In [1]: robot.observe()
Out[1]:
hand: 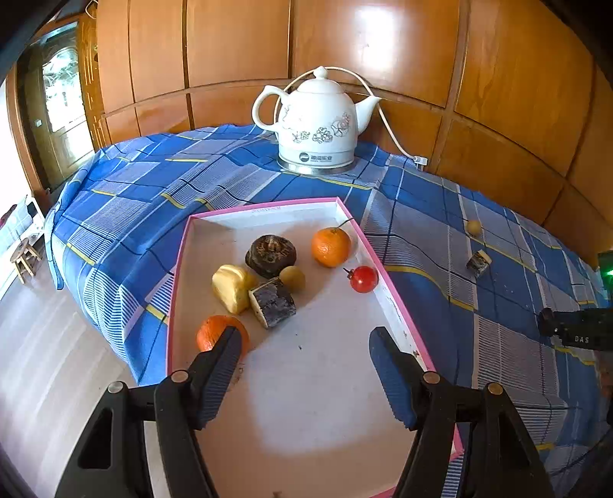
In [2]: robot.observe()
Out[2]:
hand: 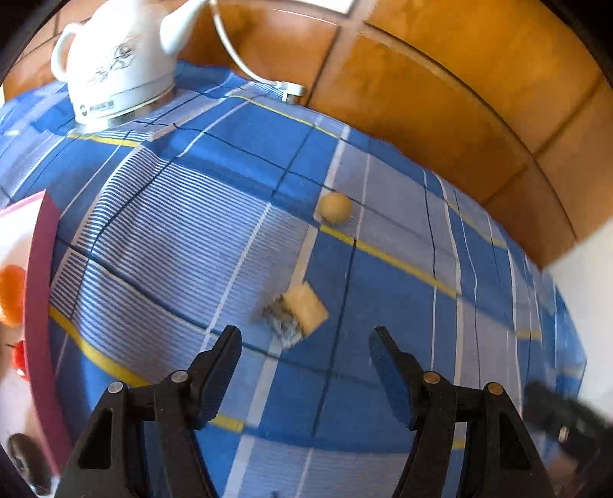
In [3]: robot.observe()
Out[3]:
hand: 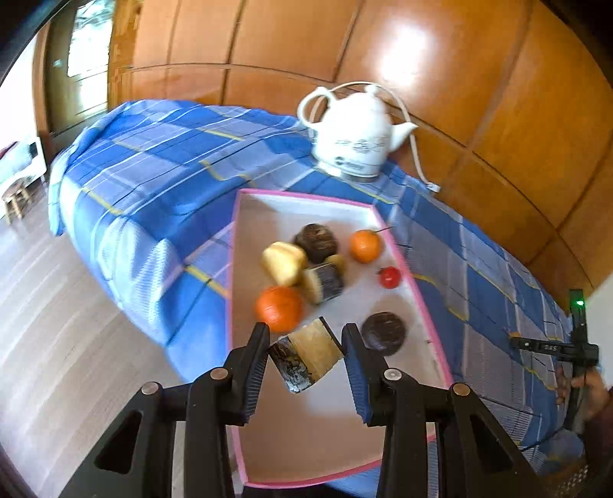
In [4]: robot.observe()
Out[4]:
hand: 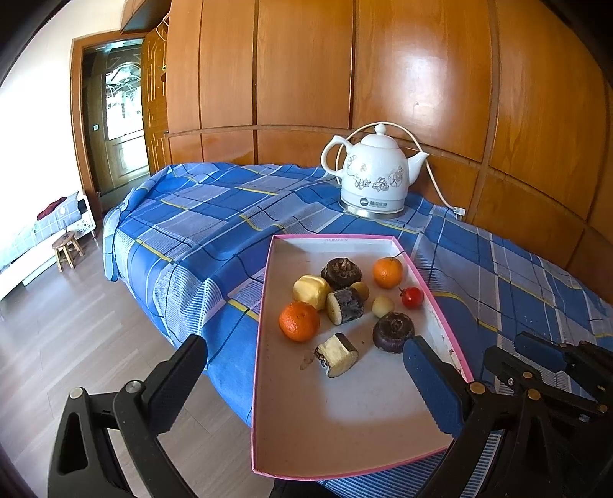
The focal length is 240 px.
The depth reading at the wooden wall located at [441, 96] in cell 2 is 23.7 cm.
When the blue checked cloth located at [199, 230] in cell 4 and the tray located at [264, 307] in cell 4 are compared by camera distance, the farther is the blue checked cloth.
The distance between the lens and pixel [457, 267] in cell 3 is 35.2 cm.
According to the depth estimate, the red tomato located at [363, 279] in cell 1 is 21.1 cm from the camera.
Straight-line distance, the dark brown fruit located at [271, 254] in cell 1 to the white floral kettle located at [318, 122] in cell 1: 25.1 cm.
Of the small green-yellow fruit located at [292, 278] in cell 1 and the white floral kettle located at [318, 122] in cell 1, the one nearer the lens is the small green-yellow fruit.
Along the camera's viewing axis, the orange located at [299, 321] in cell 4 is 21.0 cm out.
